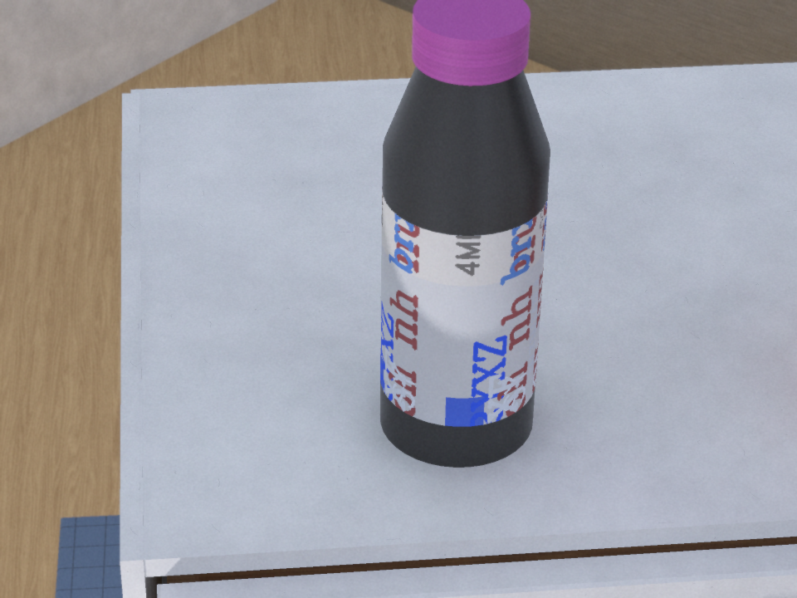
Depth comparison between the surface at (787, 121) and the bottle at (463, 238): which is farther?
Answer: The surface at (787, 121)
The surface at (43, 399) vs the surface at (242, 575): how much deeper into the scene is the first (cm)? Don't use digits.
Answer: Two hundred forty centimetres
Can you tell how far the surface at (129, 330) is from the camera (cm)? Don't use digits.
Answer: Sixty-four centimetres
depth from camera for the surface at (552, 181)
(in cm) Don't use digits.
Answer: Seventy-one centimetres
